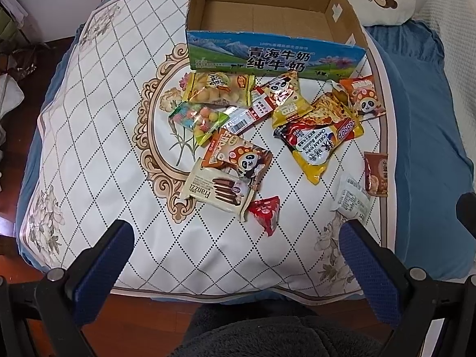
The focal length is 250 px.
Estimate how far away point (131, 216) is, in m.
0.421
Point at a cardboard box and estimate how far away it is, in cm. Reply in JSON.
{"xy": [255, 20], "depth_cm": 55.0}
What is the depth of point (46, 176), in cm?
42.6
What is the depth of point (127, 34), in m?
0.532
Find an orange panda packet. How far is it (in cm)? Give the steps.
Position in the image: (228, 150)
Edge pixels: (209, 145), (266, 170)
Span in the image = sqrt((266 - 209)^2 + (170 - 145)^2) = 62 px
Real span ≈ 11.1 cm
Depth = focal length * real span / span in the image = 250 * 11.1 / 62 = 44.8 cm
